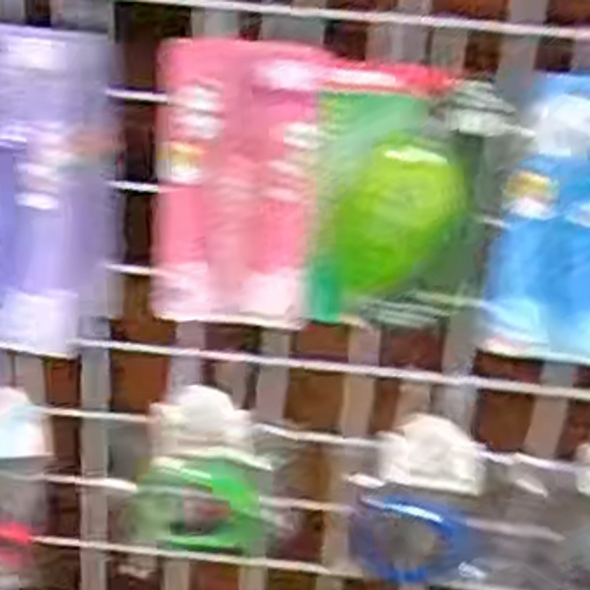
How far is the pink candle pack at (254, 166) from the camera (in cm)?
62.5
